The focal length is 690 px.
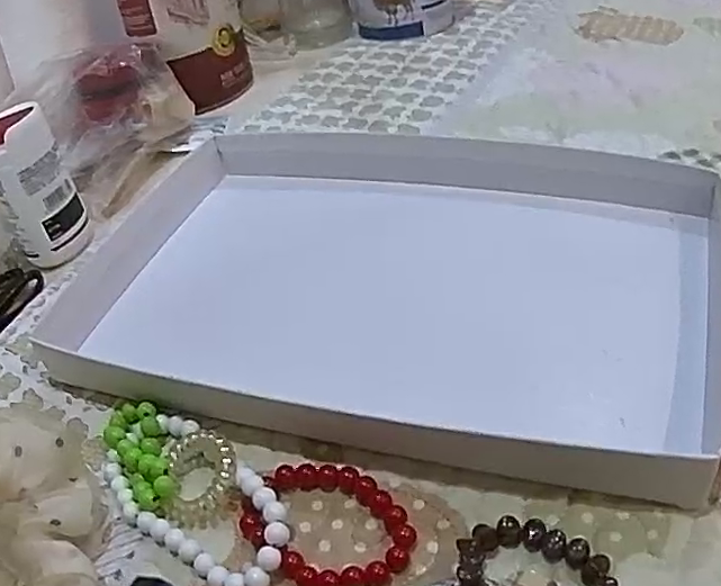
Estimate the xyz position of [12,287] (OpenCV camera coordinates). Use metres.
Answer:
(-0.241, -0.011, 0.435)

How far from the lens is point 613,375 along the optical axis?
0.292 meters

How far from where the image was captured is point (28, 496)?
0.259 meters

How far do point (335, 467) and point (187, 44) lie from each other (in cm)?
44.2

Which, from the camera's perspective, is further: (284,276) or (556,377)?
(284,276)

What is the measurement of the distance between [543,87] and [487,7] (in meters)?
0.234

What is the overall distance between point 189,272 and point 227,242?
0.033 meters

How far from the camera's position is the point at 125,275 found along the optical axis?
40.9cm

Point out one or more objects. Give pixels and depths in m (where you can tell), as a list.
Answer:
- green bead bracelet [141, 460]
- red bead bracelet [343, 528]
- white bead bracelet [201, 561]
- shallow white cardboard tray [692, 460]: 0.216 m

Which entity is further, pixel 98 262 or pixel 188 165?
pixel 188 165

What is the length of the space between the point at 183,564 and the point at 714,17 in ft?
2.392

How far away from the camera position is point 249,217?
17.43 inches

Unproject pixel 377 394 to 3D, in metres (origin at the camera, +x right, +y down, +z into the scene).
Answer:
(0.007, 0.045, 0.307)

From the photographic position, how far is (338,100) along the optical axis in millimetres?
567

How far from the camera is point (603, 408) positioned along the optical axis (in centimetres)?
27.9

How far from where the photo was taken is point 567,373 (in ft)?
0.974

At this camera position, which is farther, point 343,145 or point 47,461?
point 343,145

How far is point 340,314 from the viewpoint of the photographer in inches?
13.91
